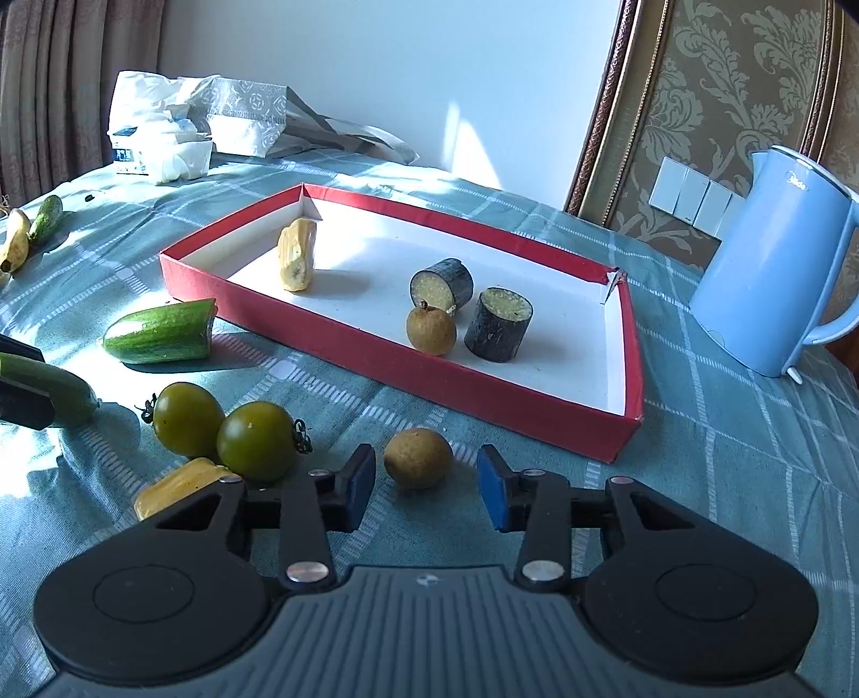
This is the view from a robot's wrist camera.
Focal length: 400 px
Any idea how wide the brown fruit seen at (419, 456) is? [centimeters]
2.7
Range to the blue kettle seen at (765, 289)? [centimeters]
29.4
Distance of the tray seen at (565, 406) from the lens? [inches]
7.2
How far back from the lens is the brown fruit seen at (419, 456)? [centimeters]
16.3
